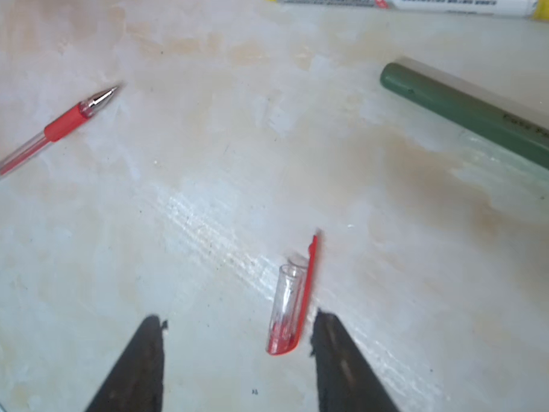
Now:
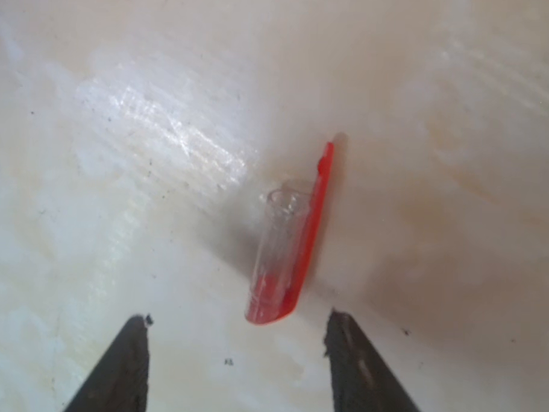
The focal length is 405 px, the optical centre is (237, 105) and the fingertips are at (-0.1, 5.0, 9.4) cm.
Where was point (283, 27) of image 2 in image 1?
[289, 168]
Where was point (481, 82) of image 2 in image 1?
[395, 205]
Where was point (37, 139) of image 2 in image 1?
[141, 228]
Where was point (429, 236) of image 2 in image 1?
[376, 295]
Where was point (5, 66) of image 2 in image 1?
[128, 182]
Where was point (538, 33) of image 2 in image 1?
[418, 179]
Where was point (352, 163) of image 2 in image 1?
[328, 248]
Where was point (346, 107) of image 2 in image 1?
[323, 215]
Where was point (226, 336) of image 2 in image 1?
[253, 371]
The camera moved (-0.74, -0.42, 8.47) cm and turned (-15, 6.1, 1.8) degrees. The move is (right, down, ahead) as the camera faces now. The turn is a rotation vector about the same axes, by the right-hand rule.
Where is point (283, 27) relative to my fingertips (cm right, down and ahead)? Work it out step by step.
Match in image 1: (289, 168)
Lens distortion: small
With the camera's turn undone = (289, 168) rotated by (15, -6.1, -1.8) degrees = (245, 60)
Shift in x = 245 - 283 = -38 px
Pixels from centre = 245 - 237 = 8 px
Depth = (focal length * move right - pixels from centre * move ahead) / shift = (405 * (-0.74) - 8 * 8.47) / (-38) = (-299.7 - 67.76) / (-38) = -367.46 / (-38) = 9.7 cm
Right of the camera ~ 1.1 cm
Down from the camera ~ -1.7 cm
Offset = (right, down, depth) - fingertips = (1.1, -1.7, 9.7) - (-0.1, 5.0, 9.4) = (1.2, -6.7, 0.3) cm
Between the fingers? no
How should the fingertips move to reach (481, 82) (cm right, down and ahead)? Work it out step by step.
Match in image 1: (395, 205)
Lens distortion: small
With the camera's turn undone = (395, 205) rotated by (15, -6.1, -1.8) degrees = (345, 91)
Shift in x = 345 - 481 = -136 px
Pixels from centre = 345 - 237 = 108 px
Depth = (focal length * move right - pixels from centre * move ahead) / shift = (405 * (-0.74) - 108 * 8.47) / (-136) = (-299.7 - 914.76) / (-136) = -1214.46 / (-136) = 8.9 cm
Right of the camera = (x - centre x) * depth / focal length = (481 - 237) * 8.9 / 405 = 5.4 cm
Down from the camera = (y - centre y) * depth / focal length = (82 - 105) * 8.9 / 405 = -0.5 cm
Offset = (right, down, depth) - fingertips = (5.4, -0.5, 8.9) - (-0.1, 5.0, 9.4) = (5.5, -5.5, -0.5) cm
Between the fingers? no
